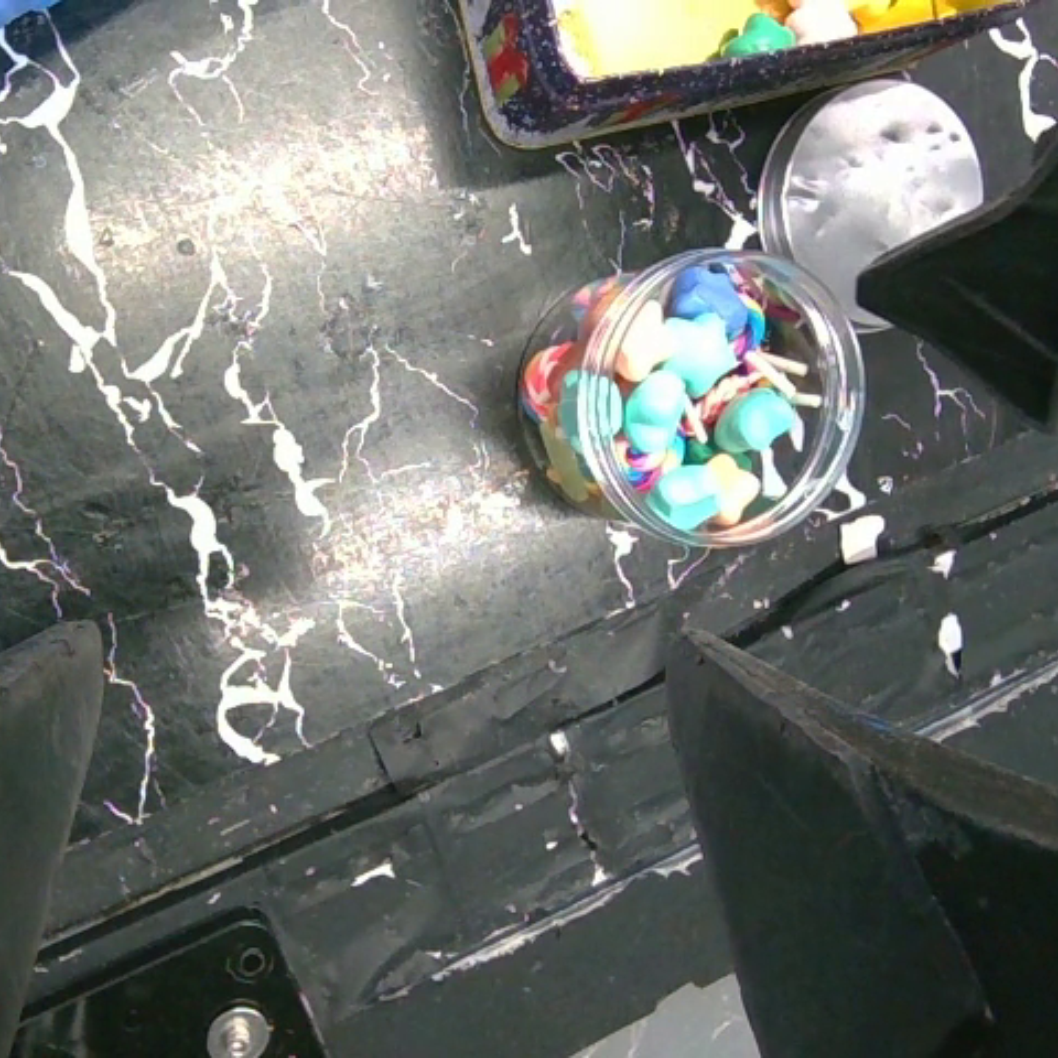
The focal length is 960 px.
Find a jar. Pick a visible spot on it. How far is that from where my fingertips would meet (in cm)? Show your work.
Where the fingertips would meet: at (379, 651), depth ≈ 14.9 cm
Jar: at (589, 386), depth ≈ 26.1 cm
Ahead = object depth - fingertip depth = 26.1 - 14.9 = 11.2 cm
Right of the fingertips ≈ 5.6 cm
Down from the fingertips ≈ -5.9 cm
Distance = sqrt(ahead^2 + right^2 + down^2) = sqrt(11.2^2 + 5.6^2 + (-5.9)^2) = 13.8 cm
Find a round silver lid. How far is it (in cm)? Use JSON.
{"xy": [869, 175], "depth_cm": 32.3}
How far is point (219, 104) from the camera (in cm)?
27.4
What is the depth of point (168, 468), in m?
0.283
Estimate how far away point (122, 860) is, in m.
0.301
